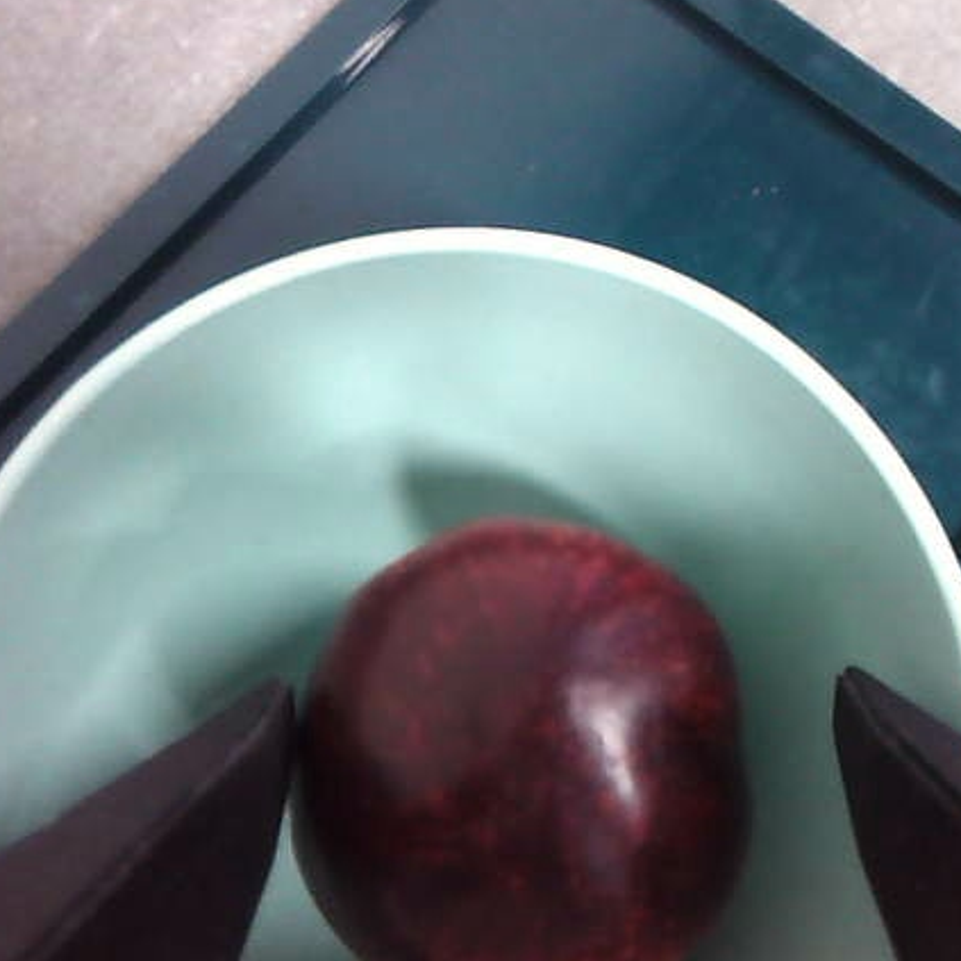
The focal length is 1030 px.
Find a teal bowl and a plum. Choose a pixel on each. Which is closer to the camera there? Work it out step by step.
Teal bowl: pixel (507, 362), depth ≈ 15.0 cm
Plum: pixel (516, 764), depth ≈ 10.5 cm
Depths: 10.5 < 15.0
Closer to the camera: plum
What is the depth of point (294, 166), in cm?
19.5
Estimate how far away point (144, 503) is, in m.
0.14
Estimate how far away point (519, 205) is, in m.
0.20
